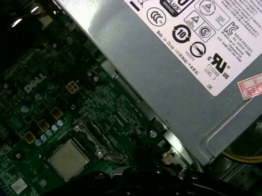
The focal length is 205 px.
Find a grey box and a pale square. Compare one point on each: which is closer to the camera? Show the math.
Grey box: pixel (182, 52), depth ≈ 7.4 cm
Pale square: pixel (69, 159), depth ≈ 20.5 cm
Compare the depths: 7.4 < 20.5
Closer to the camera: grey box
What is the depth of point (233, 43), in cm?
7.5
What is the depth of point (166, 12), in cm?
7.5
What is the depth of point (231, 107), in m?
0.07
